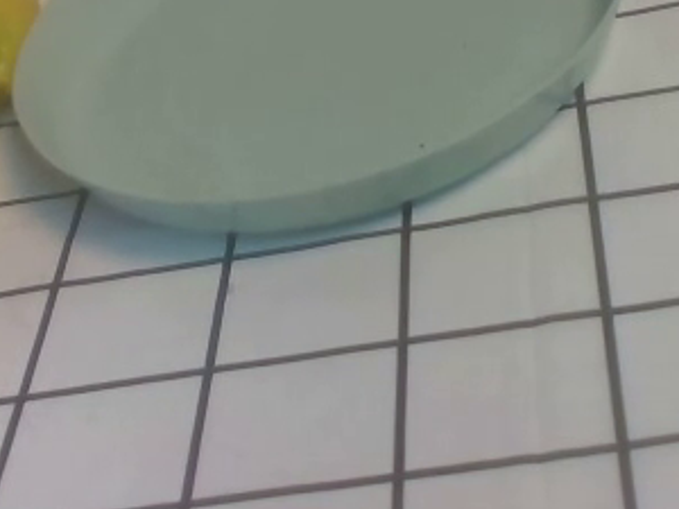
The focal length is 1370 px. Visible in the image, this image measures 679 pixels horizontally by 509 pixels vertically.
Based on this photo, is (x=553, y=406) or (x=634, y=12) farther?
(x=634, y=12)

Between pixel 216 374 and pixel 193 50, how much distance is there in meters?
0.15

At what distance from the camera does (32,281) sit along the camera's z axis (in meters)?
0.39

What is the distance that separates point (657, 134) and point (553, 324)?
76mm

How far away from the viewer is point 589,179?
1.194ft

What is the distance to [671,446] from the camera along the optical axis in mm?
288

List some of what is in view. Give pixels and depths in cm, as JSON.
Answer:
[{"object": "blue-green plate", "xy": [317, 30], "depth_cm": 44.2}]

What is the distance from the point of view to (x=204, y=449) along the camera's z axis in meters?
0.33

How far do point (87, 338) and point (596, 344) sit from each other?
5.33 inches

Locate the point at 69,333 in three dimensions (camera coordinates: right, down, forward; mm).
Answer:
(-71, 21, 370)

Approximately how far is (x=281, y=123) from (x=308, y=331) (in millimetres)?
87

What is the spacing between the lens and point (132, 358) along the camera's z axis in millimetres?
355

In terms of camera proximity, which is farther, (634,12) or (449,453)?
(634,12)

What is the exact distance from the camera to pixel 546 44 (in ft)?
1.33

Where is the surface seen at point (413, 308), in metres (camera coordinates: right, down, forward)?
(0.018, 0.014, 0.343)

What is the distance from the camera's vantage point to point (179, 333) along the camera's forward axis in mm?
358

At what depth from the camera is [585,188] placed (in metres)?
0.36
